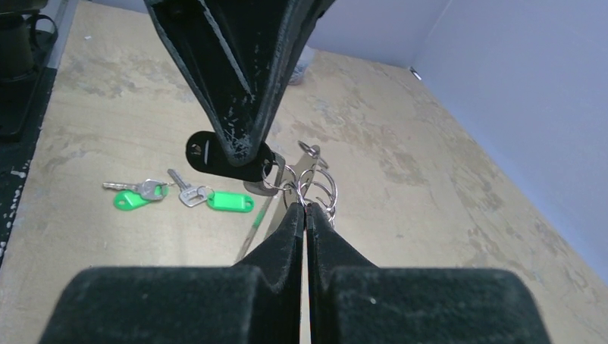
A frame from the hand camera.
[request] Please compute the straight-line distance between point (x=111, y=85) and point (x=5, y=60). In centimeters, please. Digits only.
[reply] 9.9
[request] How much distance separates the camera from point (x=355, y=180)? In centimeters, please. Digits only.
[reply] 44.0
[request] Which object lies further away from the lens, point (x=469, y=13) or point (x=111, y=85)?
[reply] point (x=469, y=13)
